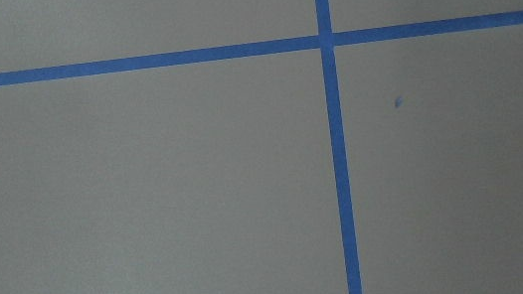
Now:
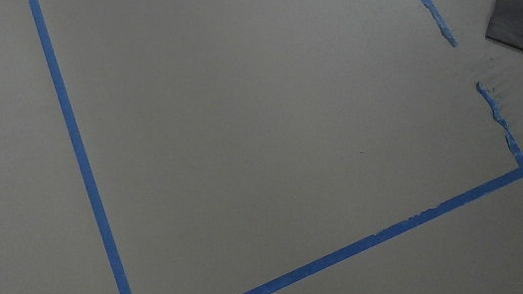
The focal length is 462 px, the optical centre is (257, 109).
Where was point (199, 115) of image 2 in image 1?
out of view
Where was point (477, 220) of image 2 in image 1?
out of view
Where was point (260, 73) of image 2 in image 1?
out of view
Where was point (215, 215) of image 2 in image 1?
out of view
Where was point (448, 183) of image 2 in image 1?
out of view
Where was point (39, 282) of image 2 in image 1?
out of view
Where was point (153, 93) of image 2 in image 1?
out of view
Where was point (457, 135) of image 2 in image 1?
out of view
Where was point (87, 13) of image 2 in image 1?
out of view
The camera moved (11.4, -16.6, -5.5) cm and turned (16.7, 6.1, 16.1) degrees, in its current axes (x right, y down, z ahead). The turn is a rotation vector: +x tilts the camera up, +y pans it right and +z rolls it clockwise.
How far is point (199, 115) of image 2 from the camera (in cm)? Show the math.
Match in image 1: out of view, so can't triangulate
Depth by eye: about 47.7 cm
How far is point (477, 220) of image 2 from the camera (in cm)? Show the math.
Match in image 1: out of view, so can't triangulate
Depth by eye: about 44.6 cm
